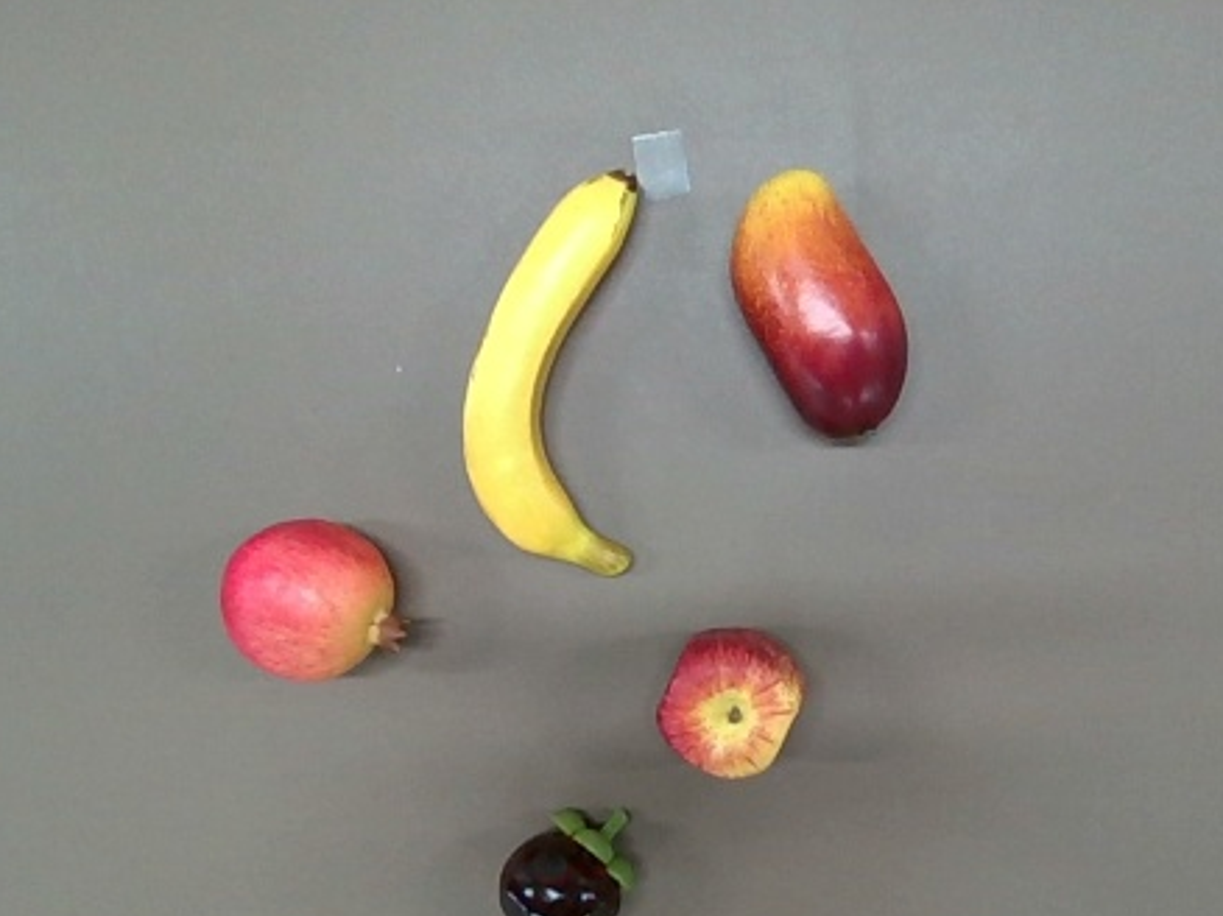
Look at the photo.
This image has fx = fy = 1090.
Which is safer from a crop that removes the top part of the photo, the apple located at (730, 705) or the banana? Return JSON.
=> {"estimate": "the apple"}
Does nudging the apple toward the left edge of the picture mean closing in on the pinkish-red round fruit located at (305, 599) sideways? Return JSON.
=> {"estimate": "yes"}
If the pinkish-red round fruit located at (305, 599) had been mistakenly moved to exactly where the apple is, which way would it need to go back in the image, right or left? Return JSON.
=> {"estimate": "left"}
